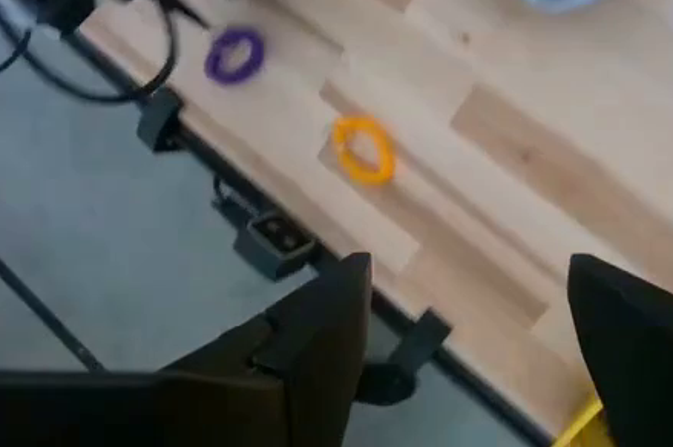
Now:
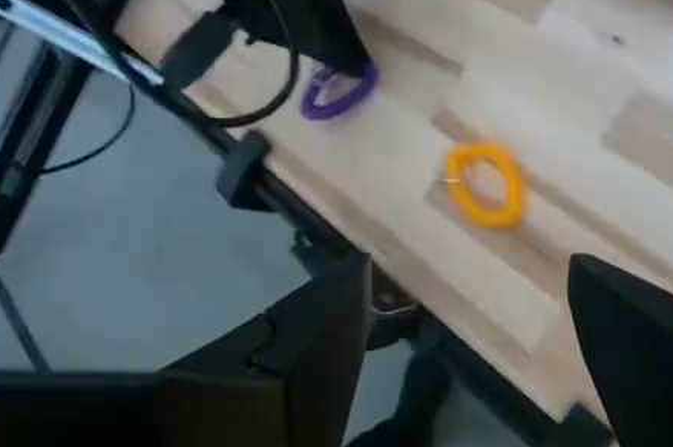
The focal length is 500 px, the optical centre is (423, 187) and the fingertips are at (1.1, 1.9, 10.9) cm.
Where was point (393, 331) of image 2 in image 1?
[296, 264]
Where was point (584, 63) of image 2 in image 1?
[439, 55]
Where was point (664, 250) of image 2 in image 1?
[491, 209]
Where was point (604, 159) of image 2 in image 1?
[451, 138]
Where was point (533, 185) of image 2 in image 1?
[399, 154]
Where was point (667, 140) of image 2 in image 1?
[496, 126]
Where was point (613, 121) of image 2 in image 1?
[460, 107]
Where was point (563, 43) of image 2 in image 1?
[424, 34]
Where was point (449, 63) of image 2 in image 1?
[332, 43]
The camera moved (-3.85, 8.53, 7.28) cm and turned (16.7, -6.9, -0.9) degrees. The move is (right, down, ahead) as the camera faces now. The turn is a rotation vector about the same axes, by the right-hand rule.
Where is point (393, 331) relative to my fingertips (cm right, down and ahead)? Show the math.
Match in image 1: (296, 264)
Lens distortion: small
Corrected for the turn = (296, 264) rotated by (-16.7, 6.9, 0.9) degrees = (348, 419)
Disparity in y = 419 - 331 = 88 px
Pixels from centre = 419 - 187 = 232 px
Depth = (focal length * move down - pixels from centre * move ahead) / disparity = (500 * 8.53 - 232 * 7.28) / 88 = (4265 - 1688.96) / 88 = 2576.04 / 88 = 29.3 cm
Right of the camera = (x - centre x) * depth / focal length = (393 - 423) * 29.3 / 500 = -1.8 cm
Down from the camera = (y - centre y) * depth / focal length = (331 - 187) * 29.3 / 500 = 8.4 cm
Offset = (right, down, depth) - fingertips = (-1.8, 8.4, 29.3) - (1.1, 1.9, 10.9) = (-2.9, 6.5, 18.4) cm
Would closing now pinch that exact spot? no
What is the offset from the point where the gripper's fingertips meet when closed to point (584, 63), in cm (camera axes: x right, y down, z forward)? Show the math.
Match in image 1: (439, 55)
Lens distortion: small
Corrected for the turn = (439, 55) rotated by (-16.7, 6.9, 0.9) degrees = (500, 204)
Disparity in y = 204 - 63 = 141 px
Pixels from centre = 204 - 187 = 17 px
Depth = (focal length * move down - pixels from centre * move ahead) / disparity = (500 * 8.53 - 17 * 7.28) / 141 = (4265 - 123.76) / 141 = 4141.24 / 141 = 29.4 cm
Right of the camera = (x - centre x) * depth / focal length = (584 - 423) * 29.4 / 500 = 9.5 cm
Down from the camera = (y - centre y) * depth / focal length = (63 - 187) * 29.4 / 500 = -7.3 cm
Offset = (right, down, depth) - fingertips = (9.5, -7.3, 29.4) - (1.1, 1.9, 10.9) = (8.4, -9.2, 18.5) cm
Would closing now pinch that exact spot? no
